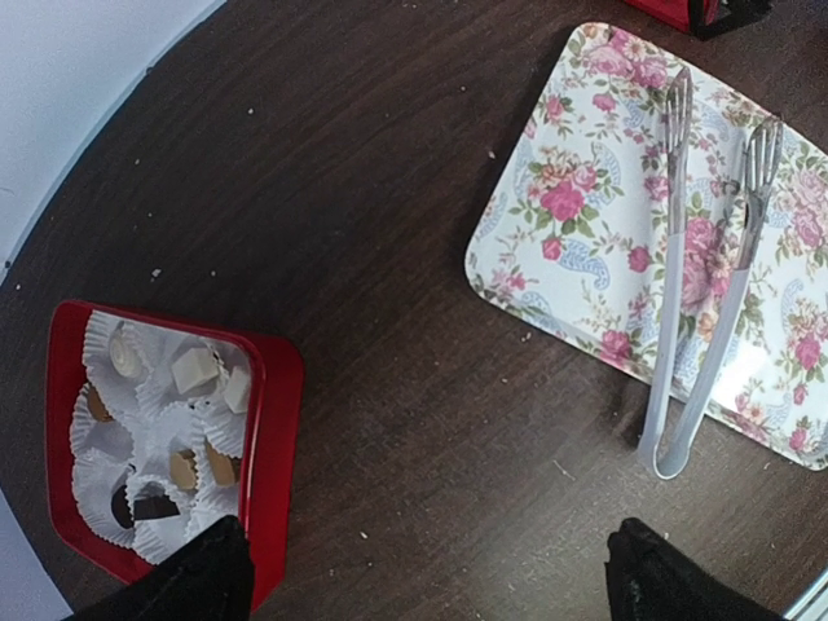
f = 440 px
Tell me whether the red box at x=278, y=427 is left or right of the end effector. Answer: Left
How far must the end effector move forward until its tips are level with the chocolate at x=194, y=371? (in centimetres) No need to be exact. Answer: 15 centimeters
To grab the chocolate at x=194, y=371, do I steer left or right? Answer: Left
